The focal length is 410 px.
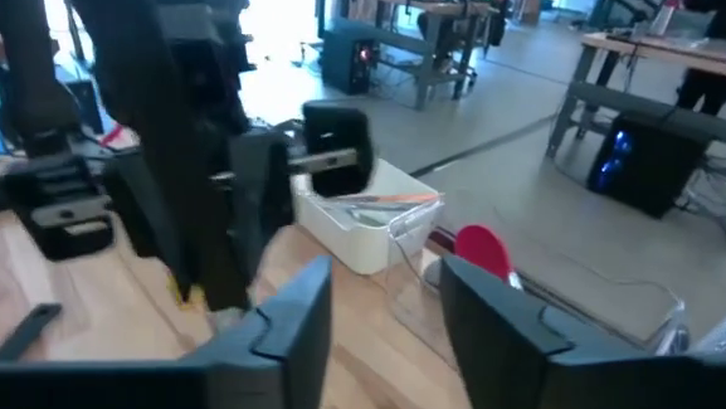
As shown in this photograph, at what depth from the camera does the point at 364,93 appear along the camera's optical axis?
3912 mm

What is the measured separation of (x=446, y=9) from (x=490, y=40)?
1230 mm

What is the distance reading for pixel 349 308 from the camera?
0.469 meters

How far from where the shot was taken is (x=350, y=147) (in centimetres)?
23.9

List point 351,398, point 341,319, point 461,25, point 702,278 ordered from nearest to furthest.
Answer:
point 351,398 < point 341,319 < point 702,278 < point 461,25

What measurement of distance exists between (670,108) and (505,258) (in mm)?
2574

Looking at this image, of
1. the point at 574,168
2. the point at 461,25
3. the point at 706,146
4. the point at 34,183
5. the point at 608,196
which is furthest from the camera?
the point at 461,25

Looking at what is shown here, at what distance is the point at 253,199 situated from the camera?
0.602 feet

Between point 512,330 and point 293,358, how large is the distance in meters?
0.037

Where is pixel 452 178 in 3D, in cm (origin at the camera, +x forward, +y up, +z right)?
(267.9, 17.2, 57.9)

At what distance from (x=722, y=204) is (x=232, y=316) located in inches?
130.32

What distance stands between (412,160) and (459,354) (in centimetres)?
277.5

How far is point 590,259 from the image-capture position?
208.6cm

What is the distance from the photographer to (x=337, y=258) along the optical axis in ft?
1.772

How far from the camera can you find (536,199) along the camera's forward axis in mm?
2544

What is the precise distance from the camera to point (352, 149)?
0.784ft

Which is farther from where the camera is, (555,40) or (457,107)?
(555,40)

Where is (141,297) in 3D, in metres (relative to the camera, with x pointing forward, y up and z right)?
(0.447, -0.104, -0.247)

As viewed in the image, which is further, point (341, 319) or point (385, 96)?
point (385, 96)

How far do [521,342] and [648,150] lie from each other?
9.404ft

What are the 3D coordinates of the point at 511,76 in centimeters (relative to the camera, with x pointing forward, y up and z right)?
(482.4, 150.5, 173.9)

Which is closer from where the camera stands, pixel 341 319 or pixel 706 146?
pixel 341 319

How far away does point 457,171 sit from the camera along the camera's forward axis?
2752mm
